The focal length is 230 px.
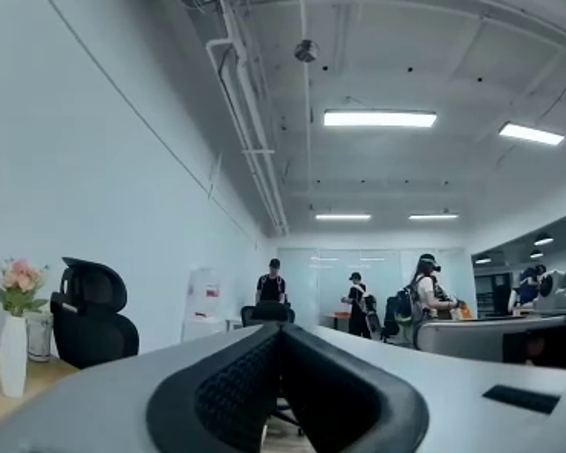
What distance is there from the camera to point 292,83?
2.617 m

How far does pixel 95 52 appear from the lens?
0.811 meters

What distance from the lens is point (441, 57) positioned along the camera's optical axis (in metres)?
1.966

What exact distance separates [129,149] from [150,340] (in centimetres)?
131.7

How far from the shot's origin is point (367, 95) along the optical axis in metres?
2.705

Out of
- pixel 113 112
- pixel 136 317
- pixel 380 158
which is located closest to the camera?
pixel 113 112

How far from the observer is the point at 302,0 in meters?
1.184

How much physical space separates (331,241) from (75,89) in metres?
5.150

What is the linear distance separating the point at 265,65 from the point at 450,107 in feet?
8.742

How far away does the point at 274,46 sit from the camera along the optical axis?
211.4cm

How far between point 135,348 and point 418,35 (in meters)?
3.253

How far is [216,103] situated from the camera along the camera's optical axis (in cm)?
250.0

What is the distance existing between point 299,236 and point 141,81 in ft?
15.042

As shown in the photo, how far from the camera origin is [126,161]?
1.201 m

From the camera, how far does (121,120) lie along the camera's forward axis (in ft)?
3.652

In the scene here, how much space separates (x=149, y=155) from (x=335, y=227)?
4.572 metres

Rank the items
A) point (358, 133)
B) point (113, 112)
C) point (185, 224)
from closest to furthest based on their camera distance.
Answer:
point (113, 112)
point (185, 224)
point (358, 133)

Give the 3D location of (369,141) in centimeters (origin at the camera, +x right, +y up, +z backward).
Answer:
(148.1, 143.3, -364.9)

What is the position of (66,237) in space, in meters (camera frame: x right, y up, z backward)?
(-0.998, -0.070, -0.830)

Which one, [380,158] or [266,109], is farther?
[380,158]

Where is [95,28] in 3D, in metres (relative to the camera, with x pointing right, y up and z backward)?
(-0.995, 1.038, -0.753)

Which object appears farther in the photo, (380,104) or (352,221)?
(352,221)

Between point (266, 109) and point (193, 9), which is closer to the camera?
point (193, 9)
